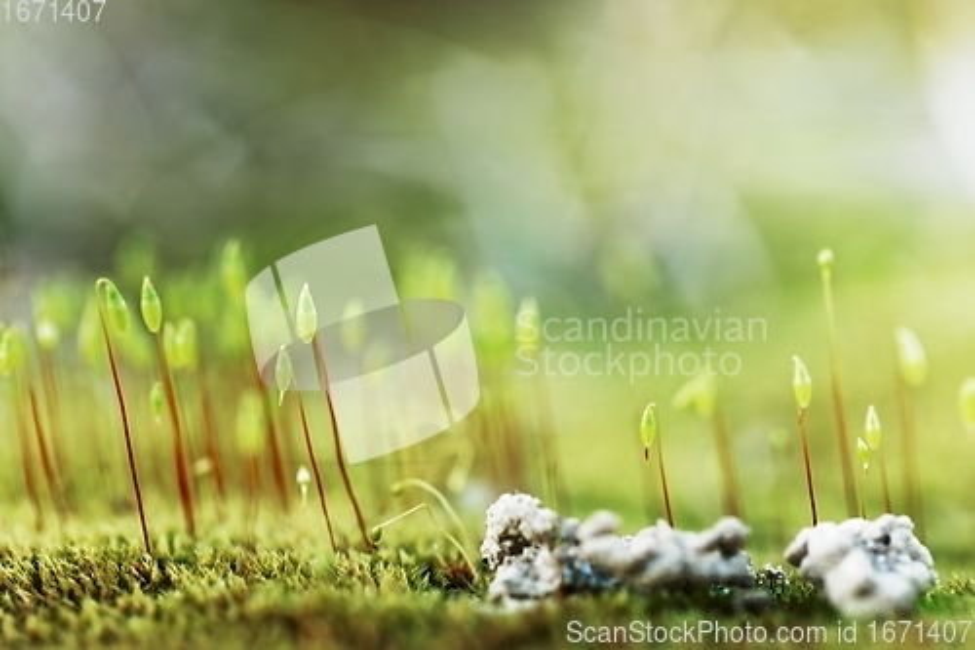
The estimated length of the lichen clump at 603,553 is 2 cm.
